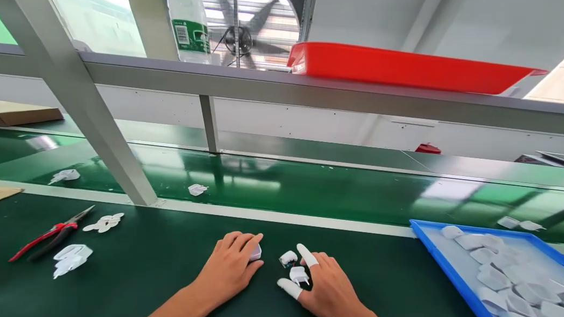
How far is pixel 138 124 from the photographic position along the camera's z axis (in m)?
1.320

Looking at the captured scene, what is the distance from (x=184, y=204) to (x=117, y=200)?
199 millimetres

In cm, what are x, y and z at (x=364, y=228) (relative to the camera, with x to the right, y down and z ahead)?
(21.9, 24.3, 43.6)

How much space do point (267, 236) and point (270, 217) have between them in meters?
0.068

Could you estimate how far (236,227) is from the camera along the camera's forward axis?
16.91 inches

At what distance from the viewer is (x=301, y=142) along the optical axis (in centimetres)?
200.5

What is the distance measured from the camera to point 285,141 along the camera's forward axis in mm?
1963

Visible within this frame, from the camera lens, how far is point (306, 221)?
43.6cm

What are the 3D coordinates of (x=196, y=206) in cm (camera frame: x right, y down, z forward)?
(-25.2, 18.7, 49.8)

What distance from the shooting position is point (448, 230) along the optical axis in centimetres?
45.9

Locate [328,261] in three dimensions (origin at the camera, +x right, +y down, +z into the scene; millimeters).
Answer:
(91, 265, 320)

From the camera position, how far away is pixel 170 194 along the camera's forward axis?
1.801 feet

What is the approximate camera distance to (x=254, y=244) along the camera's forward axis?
34.5 cm

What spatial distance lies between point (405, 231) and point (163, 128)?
1.788 m

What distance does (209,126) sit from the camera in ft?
2.547

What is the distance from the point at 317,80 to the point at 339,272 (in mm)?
445
